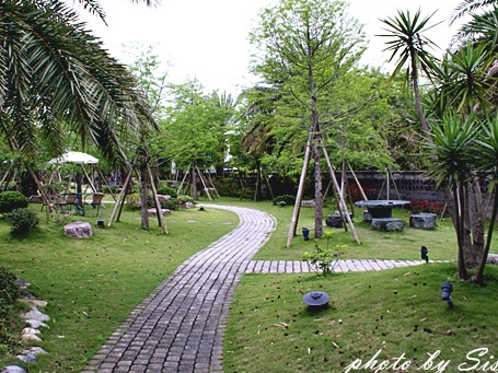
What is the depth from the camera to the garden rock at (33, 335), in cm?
478.0
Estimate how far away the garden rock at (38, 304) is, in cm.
530.0
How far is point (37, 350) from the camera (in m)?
4.343
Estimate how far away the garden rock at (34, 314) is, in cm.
500.0
